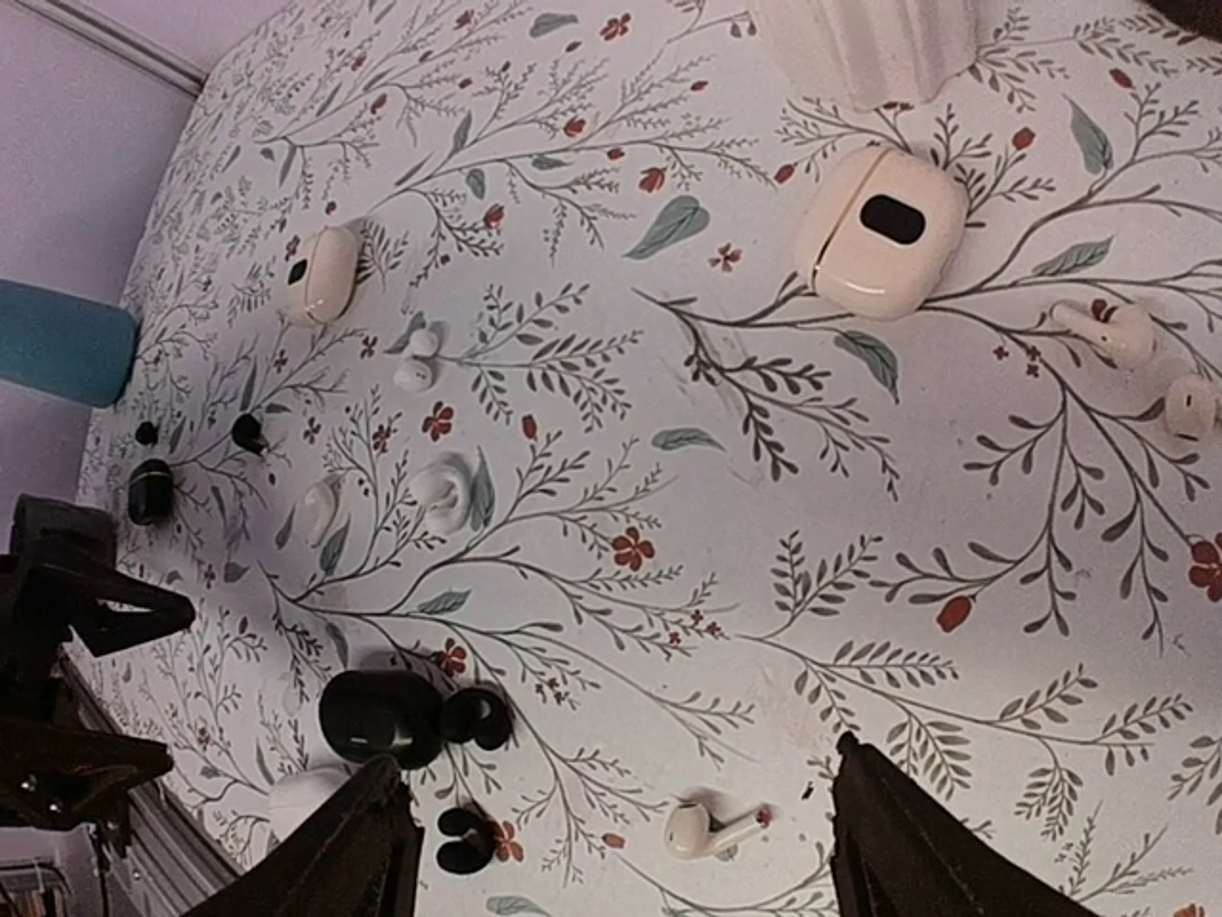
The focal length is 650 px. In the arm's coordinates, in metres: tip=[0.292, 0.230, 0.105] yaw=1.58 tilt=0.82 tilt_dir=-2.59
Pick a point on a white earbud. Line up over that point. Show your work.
White earbud: at (694, 839)
Where the gripper would land: (784, 700)
Offset right in the image ≈ -0.024 m
Offset up in the image ≈ -0.043 m
Image right, in the arm's axes = (cos(yaw), sin(yaw)) = (cos(1.58), sin(1.58)) = (-0.009, 1.000)
Image up, in the arm's axes = (-sin(yaw), cos(yaw)) = (-1.000, -0.009)
Move = offset right * image right + offset up * image up = -0.024 * (-0.009, 1.000) + (-0.043) * (-1.000, -0.009) = (0.043, -0.024) m
Target = tip + move = (0.292, 0.230) + (0.043, -0.024) = (0.335, 0.206) m
Distance to move = sqrt(0.043^2 + (-0.024)^2) = 0.049 m
Lined up before moving (within 0.02 m)? 0.049 >= 0.02, so no
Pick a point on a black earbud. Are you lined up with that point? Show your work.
Black earbud: at (472, 715)
Where the gripper would land: (784, 700)
Offset right in the image ≈ -0.112 m
Offset up in the image ≈ -0.010 m
Image right, in the arm's axes = (cos(yaw), sin(yaw)) = (cos(1.58), sin(1.58)) = (-0.009, 1.000)
Image up, in the arm's axes = (-sin(yaw), cos(yaw)) = (-1.000, -0.009)
Move = offset right * image right + offset up * image up = -0.112 * (-0.009, 1.000) + (-0.010) * (-1.000, -0.009) = (0.011, -0.112) m
Target = tip + move = (0.292, 0.230) + (0.011, -0.112) = (0.303, 0.118) m
Distance to move = sqrt(0.011^2 + (-0.112)^2) = 0.113 m
Lined up (within 0.02 m)? 0.113 >= 0.02, so no
